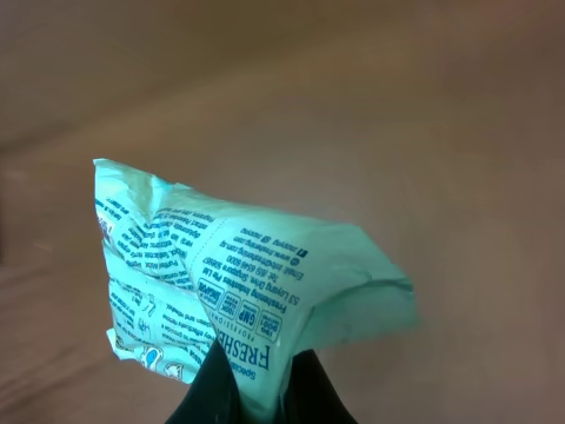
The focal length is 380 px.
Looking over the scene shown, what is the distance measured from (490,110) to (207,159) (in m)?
0.30

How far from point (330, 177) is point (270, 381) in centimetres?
34.8

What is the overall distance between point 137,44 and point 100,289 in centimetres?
26.8

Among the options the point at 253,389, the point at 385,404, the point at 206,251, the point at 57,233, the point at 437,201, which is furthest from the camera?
the point at 57,233

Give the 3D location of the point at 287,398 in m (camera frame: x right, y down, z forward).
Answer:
(0.001, 0.030, 0.061)

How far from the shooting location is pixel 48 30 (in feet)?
1.23

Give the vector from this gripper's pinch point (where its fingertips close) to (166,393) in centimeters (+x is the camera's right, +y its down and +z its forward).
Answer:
(-10.9, 14.1, 26.9)

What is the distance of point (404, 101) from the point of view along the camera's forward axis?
41.4 centimetres

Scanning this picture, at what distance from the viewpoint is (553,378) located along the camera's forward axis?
1.087 feet

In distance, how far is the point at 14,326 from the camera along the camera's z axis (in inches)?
15.69

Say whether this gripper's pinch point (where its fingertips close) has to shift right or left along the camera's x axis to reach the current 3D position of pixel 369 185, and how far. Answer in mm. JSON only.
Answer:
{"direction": "right", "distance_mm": 91}

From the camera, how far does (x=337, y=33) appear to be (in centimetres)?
44.6

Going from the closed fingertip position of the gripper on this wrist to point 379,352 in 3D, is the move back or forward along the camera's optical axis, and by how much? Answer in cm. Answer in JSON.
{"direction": "forward", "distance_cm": 25.8}

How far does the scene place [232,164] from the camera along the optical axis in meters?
0.42

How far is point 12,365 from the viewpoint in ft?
1.27

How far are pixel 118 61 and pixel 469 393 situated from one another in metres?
0.50

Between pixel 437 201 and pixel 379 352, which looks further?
pixel 437 201

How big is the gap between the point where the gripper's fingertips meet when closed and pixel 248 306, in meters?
0.03

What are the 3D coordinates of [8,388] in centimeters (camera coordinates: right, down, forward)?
(-28.0, 18.0, 38.2)

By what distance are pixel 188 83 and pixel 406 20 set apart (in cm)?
26.4

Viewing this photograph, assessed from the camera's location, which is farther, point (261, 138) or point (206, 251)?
point (261, 138)

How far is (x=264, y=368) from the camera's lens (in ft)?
0.23

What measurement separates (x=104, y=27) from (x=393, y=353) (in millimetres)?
433

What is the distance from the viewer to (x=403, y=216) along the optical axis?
1.256 feet

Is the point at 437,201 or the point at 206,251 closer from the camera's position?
the point at 206,251

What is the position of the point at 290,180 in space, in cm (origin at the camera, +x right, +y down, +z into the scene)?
(0.8, -3.3, 40.6)

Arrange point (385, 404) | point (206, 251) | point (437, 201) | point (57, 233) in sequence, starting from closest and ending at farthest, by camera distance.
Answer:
point (206, 251), point (385, 404), point (437, 201), point (57, 233)
